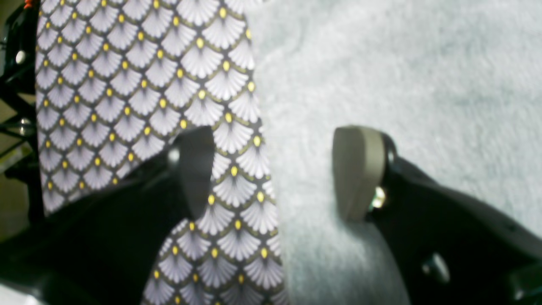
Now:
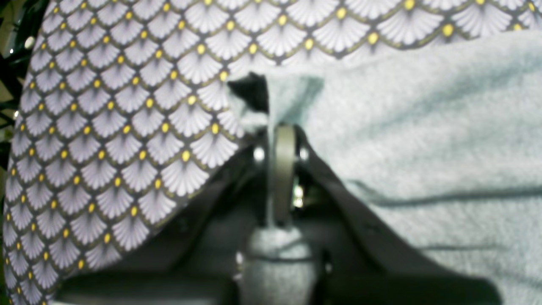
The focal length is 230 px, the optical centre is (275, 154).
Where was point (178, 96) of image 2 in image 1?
[189, 93]
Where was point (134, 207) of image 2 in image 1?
hidden
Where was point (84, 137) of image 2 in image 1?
[110, 145]
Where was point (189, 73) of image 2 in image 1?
[194, 69]
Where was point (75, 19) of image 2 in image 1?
[69, 31]
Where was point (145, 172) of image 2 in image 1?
hidden
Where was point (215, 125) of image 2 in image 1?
[228, 115]
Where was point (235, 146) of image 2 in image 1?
[251, 131]
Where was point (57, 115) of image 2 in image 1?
[80, 128]
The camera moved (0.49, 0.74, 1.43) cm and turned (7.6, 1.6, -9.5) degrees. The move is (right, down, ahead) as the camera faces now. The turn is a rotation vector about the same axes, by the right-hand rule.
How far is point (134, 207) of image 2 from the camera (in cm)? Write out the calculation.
Same point in image 1: hidden, so can't triangulate
Depth by eye ≈ 16.2 cm
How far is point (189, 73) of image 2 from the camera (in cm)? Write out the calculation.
Same point in image 1: (194, 69)
Lens distortion: small
Without the rotation = (194, 69) rotated by (-7.6, -1.6, 9.5) degrees = (203, 89)
Parallax in y = 89 - 73 = 16 px
Pixels from centre = 89 - 154 = -65 px
Depth = (focal length * move down - pixels from centre * move ahead) / parallax = (230 * 0.74 - (-65) * 1.43) / 16 = (170.2 - (-92.95)) / 16 = 263.15 / 16 = 16.4 cm
